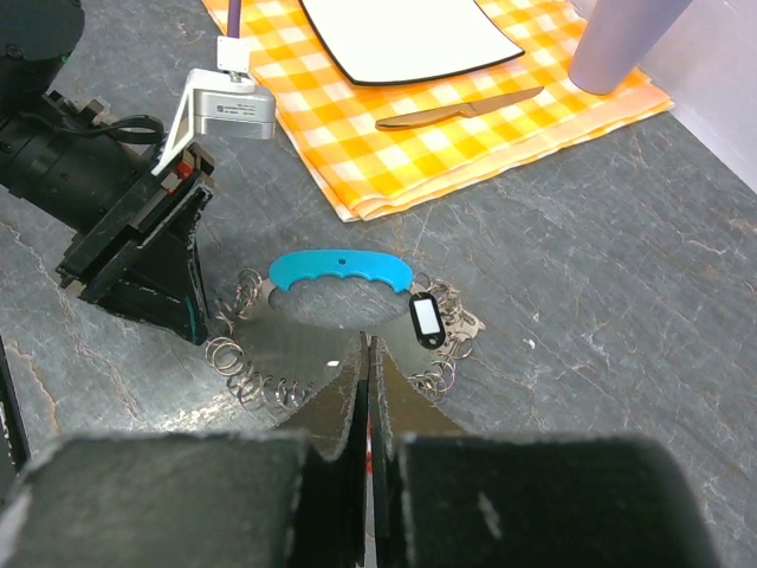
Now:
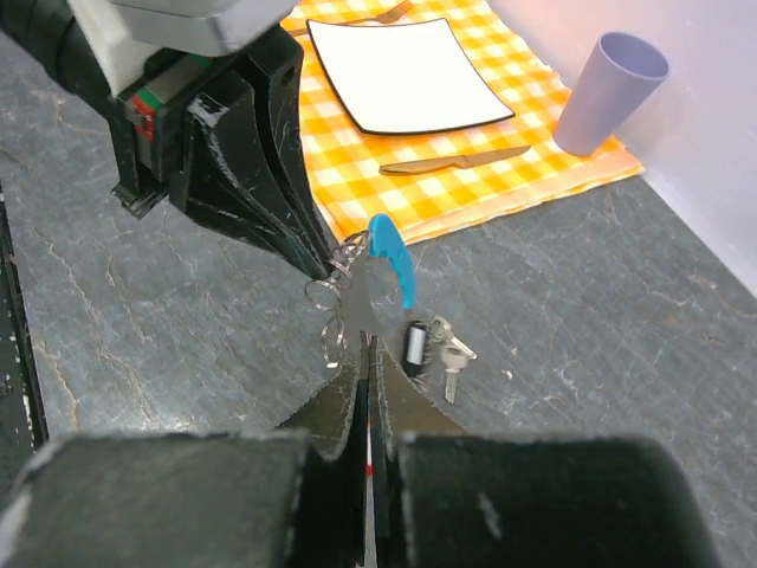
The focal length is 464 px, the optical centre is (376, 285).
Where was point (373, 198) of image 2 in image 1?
[370, 157]
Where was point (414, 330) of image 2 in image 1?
[422, 302]
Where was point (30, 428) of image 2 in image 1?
[6, 437]
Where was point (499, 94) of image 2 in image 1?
[506, 30]
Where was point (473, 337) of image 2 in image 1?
[490, 304]
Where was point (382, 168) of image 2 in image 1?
[379, 123]
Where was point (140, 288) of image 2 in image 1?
hidden
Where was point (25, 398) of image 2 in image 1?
[0, 404]
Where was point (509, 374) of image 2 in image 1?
[531, 343]
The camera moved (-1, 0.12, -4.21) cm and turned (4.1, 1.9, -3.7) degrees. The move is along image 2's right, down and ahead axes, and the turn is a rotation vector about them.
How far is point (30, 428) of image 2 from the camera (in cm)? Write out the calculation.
Same point in image 1: (6, 437)
Lens distortion: small
Corrected for the turn = (6, 437) rotated by (-4.1, -1.9, 3.7) degrees = (-40, 453)
Shift in x = -40 - 30 = -70 px
Pixels from centre = -40 - 376 = -416 px
Depth = (focal length · move right - pixels from centre · move ahead) / shift = (464 · (-1) - (-416) · (-4.21)) / (-70) = (-464 - 1751.36) / (-70) = -2215.36 / (-70) = 31.6 cm
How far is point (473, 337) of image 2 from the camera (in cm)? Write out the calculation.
Same point in image 1: (490, 304)
Lens distortion: small
Corrected for the turn = (490, 304) rotated by (-4.1, -1.9, 3.7) degrees = (472, 344)
Shift in y = 344 - 337 = 7 px, too small to triangulate
Estimated depth ≈ 42.9 cm
